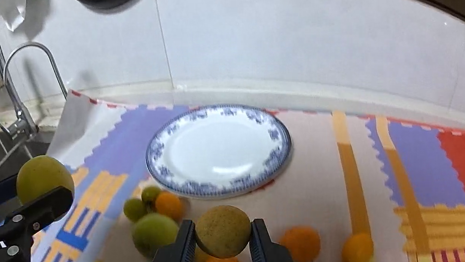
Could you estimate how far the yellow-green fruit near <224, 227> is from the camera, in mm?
Around 104 mm.
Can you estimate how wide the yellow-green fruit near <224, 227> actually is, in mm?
Maybe 25 mm.
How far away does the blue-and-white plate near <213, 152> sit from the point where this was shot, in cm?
Depth: 35.1 cm.
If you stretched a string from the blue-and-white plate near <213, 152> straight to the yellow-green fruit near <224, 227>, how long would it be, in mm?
I'd say 251 mm.
